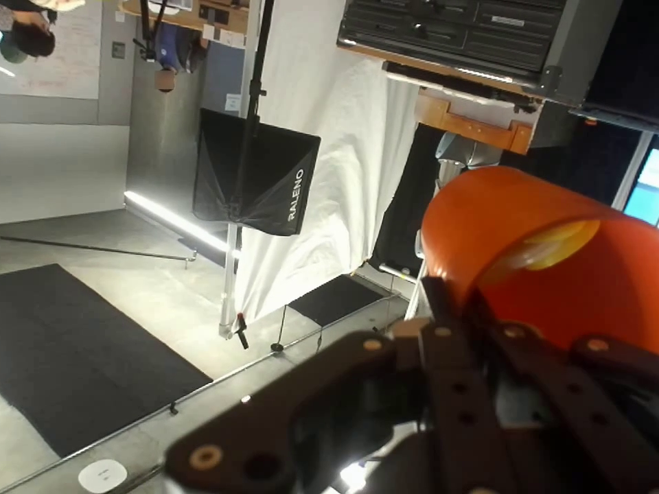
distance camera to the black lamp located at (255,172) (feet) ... 5.0
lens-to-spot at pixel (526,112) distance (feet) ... 5.3
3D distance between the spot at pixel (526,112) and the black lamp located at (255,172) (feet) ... 2.9
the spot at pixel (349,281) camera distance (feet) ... 18.0
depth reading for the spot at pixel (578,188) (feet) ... 7.4
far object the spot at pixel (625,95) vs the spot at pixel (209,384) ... spot at pixel (209,384)
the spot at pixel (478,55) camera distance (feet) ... 4.4
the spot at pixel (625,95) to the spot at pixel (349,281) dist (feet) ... 13.6
